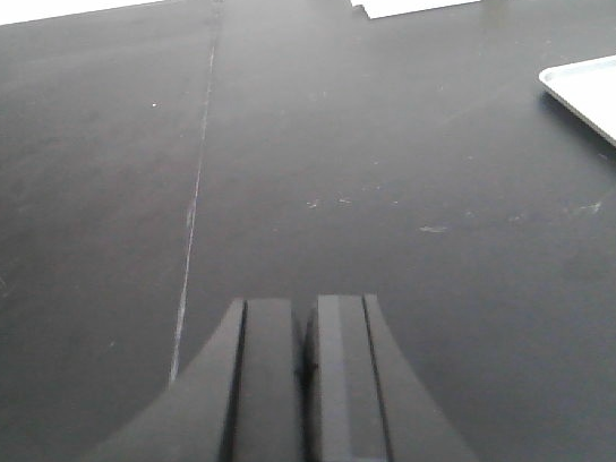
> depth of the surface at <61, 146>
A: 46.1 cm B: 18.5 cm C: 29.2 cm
A
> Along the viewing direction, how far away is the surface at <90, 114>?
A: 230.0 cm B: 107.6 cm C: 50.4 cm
C
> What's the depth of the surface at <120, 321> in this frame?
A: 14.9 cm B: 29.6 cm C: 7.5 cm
B
